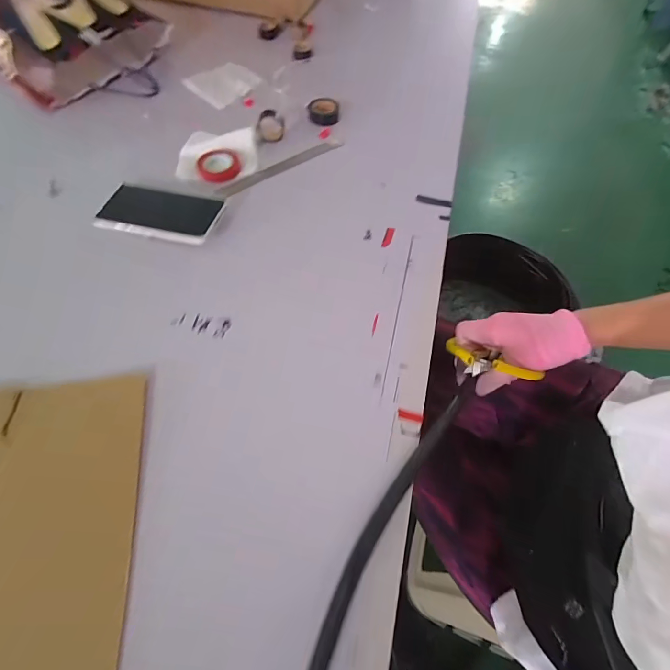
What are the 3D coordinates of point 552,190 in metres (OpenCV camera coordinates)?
(0.923, -0.613, 1.511)

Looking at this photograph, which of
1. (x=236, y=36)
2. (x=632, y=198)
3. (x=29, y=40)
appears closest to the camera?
(x=29, y=40)

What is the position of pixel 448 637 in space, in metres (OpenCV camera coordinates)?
(0.222, 0.595, 0.699)

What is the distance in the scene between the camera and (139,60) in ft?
2.09

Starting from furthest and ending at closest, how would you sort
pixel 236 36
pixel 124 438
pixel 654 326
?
1. pixel 236 36
2. pixel 124 438
3. pixel 654 326

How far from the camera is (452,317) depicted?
1223mm

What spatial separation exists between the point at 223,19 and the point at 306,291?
628mm

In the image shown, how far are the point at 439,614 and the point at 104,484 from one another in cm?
60.6

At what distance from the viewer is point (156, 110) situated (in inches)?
23.02

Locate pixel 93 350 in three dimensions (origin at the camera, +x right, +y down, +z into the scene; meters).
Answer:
(-0.350, 0.022, 0.515)

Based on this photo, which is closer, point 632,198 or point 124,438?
point 124,438

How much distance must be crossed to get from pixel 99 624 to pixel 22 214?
50.3cm

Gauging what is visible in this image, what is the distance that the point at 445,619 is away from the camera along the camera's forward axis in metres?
0.62

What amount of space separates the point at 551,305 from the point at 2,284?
1.34 metres

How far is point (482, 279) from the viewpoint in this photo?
1194 millimetres

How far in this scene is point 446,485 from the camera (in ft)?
1.45

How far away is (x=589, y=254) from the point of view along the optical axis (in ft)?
4.61

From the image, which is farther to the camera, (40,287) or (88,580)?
(40,287)

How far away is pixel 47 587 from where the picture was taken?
32.4 cm

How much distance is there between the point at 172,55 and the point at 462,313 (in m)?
1.00

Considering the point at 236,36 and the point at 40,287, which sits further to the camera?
the point at 236,36

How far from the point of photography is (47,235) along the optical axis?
497mm

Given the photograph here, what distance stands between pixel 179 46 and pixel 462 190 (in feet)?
3.83
